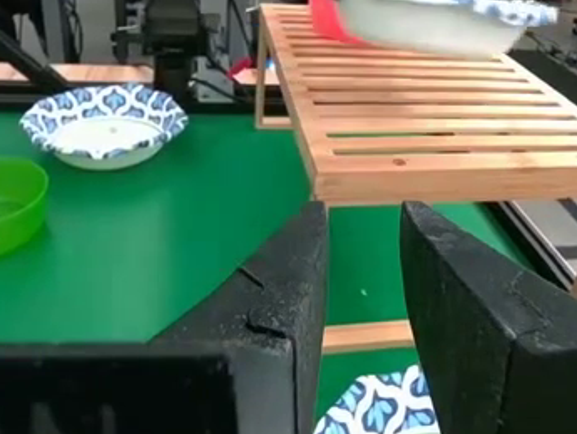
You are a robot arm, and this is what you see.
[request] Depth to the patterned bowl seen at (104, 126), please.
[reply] 23.3 inches
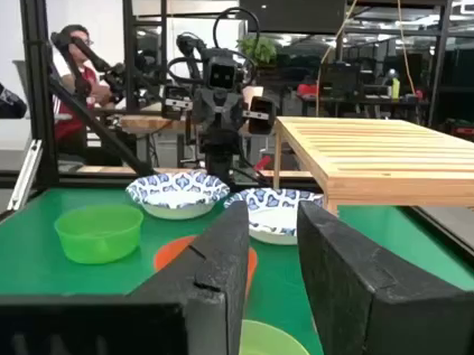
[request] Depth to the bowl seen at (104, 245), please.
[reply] 16.8 inches
